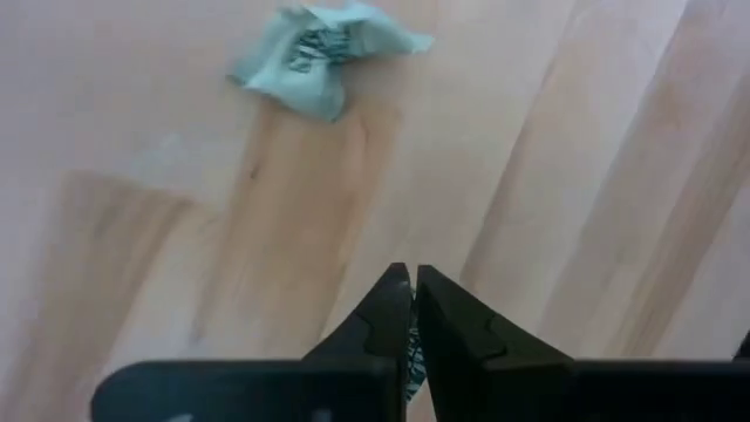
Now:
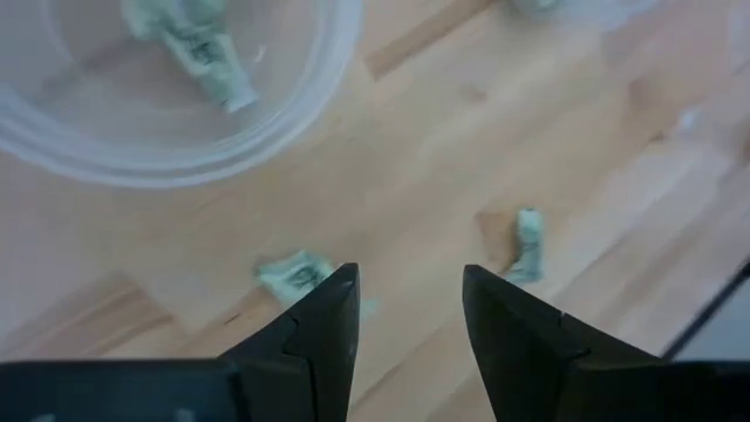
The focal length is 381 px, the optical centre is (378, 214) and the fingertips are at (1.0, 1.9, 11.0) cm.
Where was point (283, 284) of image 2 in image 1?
[278, 74]
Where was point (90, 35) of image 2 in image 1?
out of view
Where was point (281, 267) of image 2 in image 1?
[259, 53]
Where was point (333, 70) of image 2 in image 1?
out of view
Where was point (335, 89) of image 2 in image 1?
out of view
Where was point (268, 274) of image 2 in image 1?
[252, 76]
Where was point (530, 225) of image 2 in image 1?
out of view
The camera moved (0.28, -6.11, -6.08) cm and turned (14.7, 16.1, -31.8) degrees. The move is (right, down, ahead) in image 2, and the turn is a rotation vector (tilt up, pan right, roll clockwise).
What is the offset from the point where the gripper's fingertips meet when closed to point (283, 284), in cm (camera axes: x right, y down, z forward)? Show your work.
In image 1: (278, 74)
Lens distortion: small
Without the rotation = (278, 74) rotated by (-14.7, -16.1, 31.8) degrees = (238, 106)
Disparity in y = 106 − 284 = -178 px
Pixels from centre = 106 − 214 = -108 px
Depth = (focal length × move down − pixels from centre × move ahead) / disparity = (381 × (-6.11) − (-108) × (-6.08)) / (-178) = (-2327.91 − 656.64) / (-178) = -2984.55 / (-178) = 16.8 cm
Right of the camera = (x − centre x) × depth / focal length = (283 − 378) × 16.8 / 381 = -4.2 cm
Down from the camera = (y − centre y) × depth / focal length = (284 − 214) × 16.8 / 381 = 3.1 cm
From the fingertips = (right, down, depth) − fingertips = (-4.2, 3.1, 16.8) − (1.0, 1.9, 11.0) = (-5.2, 1.2, 5.8) cm
Is that point where the fingertips would close? no
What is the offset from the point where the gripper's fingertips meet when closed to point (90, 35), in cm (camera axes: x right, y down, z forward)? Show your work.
In image 1: out of view, so can't triangulate
Estimated depth ≈ 12.7 cm
Right of the camera = (x − centre x) × depth / focal length = (90 − 378) × 12.7 / 381 = -9.6 cm
Down from the camera = (y − centre y) × depth / focal length = (35 − 214) × 12.7 / 381 = -6.0 cm
From the fingertips = (right, down, depth) − fingertips = (-9.6, -6.0, 12.7) − (1.0, 1.9, 11.0) = (-10.6, -7.9, 1.7) cm
Is that point where the fingertips would close? no
